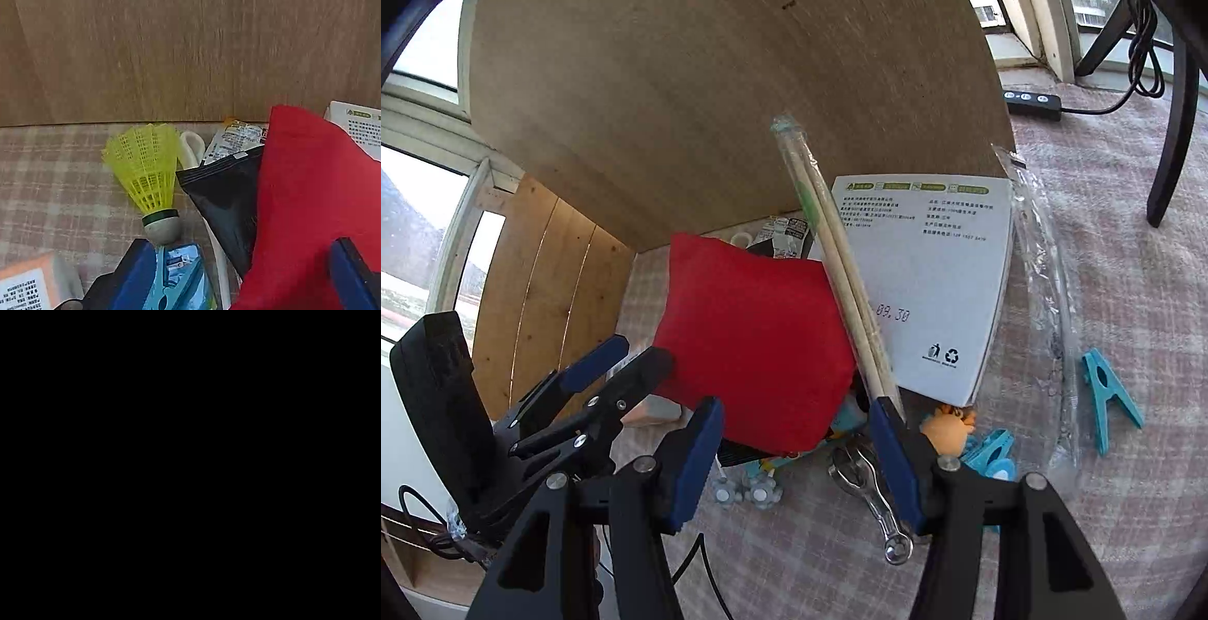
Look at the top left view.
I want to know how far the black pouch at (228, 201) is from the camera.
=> Close to 18.1 cm.
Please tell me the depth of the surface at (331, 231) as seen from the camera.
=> 11.8 cm.
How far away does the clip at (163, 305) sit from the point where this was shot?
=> It's 18.7 cm away.
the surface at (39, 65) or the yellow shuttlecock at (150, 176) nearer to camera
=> The closer one is the yellow shuttlecock at (150, 176).
